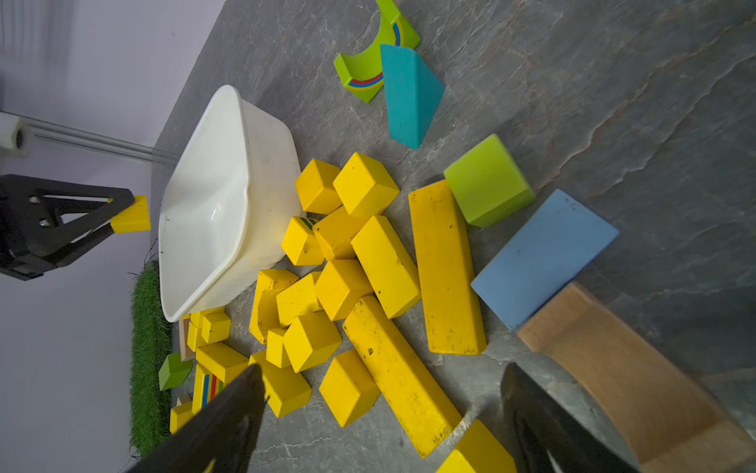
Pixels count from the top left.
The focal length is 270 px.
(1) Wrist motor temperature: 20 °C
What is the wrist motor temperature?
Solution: 20 °C
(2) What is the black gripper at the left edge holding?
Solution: It is holding a small yellow object.
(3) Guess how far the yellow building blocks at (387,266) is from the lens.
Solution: 0.177 m
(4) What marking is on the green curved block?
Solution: It has a curved, multicoloured stripe like a rainbow.
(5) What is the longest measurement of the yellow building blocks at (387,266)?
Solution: 0.063 m
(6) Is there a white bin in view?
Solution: Yes, a white bin.
